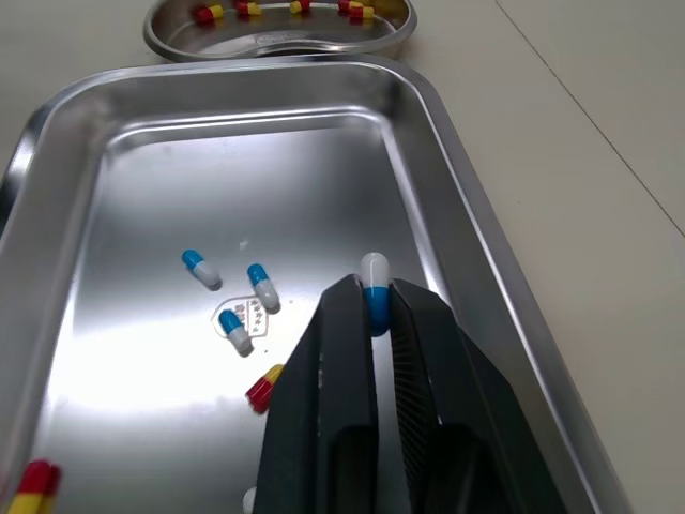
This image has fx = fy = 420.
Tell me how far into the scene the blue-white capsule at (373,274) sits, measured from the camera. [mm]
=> 100
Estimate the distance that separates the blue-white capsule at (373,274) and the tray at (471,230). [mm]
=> 93
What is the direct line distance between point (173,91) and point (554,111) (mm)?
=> 237
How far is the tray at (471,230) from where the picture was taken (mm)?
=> 178
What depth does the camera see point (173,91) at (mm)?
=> 235
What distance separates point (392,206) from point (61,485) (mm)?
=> 178
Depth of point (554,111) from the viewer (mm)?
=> 269
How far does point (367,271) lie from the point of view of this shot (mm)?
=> 101
